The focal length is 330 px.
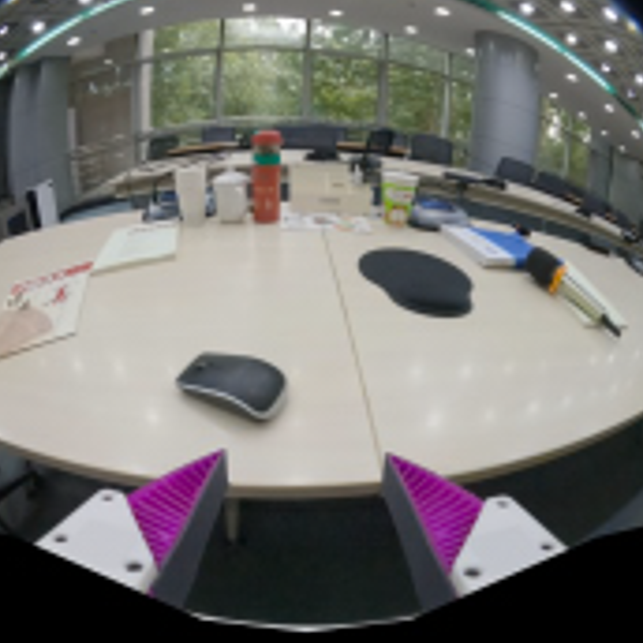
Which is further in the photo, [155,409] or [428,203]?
[428,203]

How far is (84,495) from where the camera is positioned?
0.844 metres

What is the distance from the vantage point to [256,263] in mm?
556

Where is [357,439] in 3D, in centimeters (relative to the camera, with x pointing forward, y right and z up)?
(27.4, 3.2, -10.3)

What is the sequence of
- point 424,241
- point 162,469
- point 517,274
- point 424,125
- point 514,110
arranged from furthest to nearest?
point 424,125 > point 514,110 > point 424,241 > point 517,274 > point 162,469

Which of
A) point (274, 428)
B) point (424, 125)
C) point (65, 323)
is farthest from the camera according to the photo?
point (424, 125)

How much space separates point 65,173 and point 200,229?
5.329m

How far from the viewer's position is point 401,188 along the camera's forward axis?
70.1 centimetres

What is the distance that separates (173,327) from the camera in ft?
1.286

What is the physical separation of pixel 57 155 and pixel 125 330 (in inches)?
216.95

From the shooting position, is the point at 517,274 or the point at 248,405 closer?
the point at 248,405

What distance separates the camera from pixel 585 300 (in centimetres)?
48.8

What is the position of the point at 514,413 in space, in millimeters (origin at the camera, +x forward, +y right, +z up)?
(303, 213, -97)

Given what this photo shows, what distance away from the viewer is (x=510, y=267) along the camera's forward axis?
65.3 centimetres

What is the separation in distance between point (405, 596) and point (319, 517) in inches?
15.88

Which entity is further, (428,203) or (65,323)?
(428,203)

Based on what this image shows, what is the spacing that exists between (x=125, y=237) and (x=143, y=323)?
1.287ft

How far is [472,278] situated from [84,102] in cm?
620.0

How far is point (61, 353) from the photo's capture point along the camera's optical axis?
0.328 m

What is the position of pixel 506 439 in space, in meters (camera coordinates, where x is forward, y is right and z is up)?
(0.274, 0.187, -0.115)

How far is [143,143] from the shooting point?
414.0 centimetres

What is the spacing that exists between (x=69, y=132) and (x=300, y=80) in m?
3.961

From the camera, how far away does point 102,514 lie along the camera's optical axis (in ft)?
0.236
